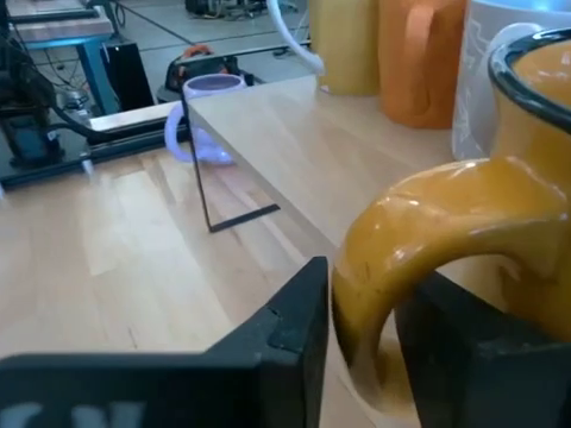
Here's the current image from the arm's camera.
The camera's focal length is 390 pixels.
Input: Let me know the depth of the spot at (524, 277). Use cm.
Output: Approximately 8 cm
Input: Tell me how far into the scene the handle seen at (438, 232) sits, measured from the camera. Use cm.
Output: Approximately 8 cm
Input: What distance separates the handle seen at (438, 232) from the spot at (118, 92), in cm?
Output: Approximately 246 cm
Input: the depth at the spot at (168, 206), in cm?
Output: Approximately 50 cm
